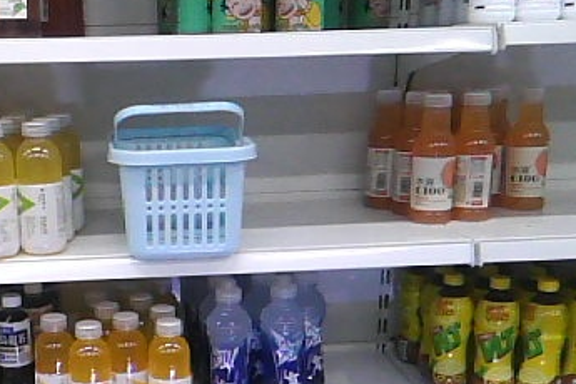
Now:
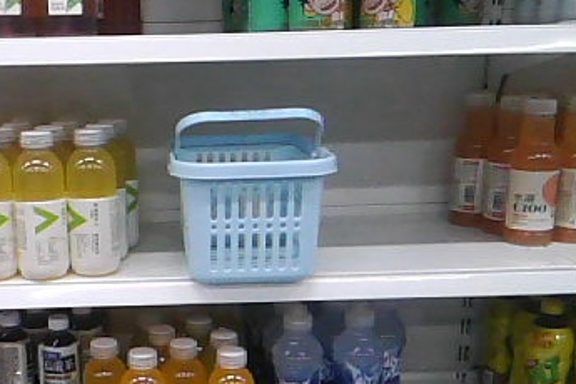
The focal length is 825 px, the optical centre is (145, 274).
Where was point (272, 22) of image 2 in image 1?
[199, 26]
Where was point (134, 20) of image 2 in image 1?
[76, 24]
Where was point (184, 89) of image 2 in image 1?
[121, 85]
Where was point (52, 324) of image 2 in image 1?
[5, 302]
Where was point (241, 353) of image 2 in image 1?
[177, 322]
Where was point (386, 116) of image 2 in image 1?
[308, 110]
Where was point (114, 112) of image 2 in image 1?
[59, 107]
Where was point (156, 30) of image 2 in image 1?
[96, 33]
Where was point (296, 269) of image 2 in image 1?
[223, 245]
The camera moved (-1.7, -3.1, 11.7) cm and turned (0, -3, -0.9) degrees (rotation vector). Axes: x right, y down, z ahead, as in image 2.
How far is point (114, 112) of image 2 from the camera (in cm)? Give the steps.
In image 1: (59, 107)
Lens distortion: small
Corrected for the turn = (59, 107) rotated by (0, 3, 0.9) degrees = (105, 107)
Shift in x = 105 - 114 = -9 px, too small to triangulate
Depth by eye ≈ 131.7 cm
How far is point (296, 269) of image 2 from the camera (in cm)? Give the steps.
In image 1: (223, 245)
Lens distortion: small
Corrected for the turn = (223, 245) rotated by (0, 3, 0.9) degrees = (267, 246)
Shift in x = 267 - 296 = -29 px
Pixels from centre = 267 - 145 = 122 px
Depth = (focal length * move right - pixels from centre * move ahead) / shift = (825 * (-1.7) - 122 * 11.7) / (-29) = (-1402.5 - 1427.4) / (-29) = -2829.9 / (-29) = 97.6 cm
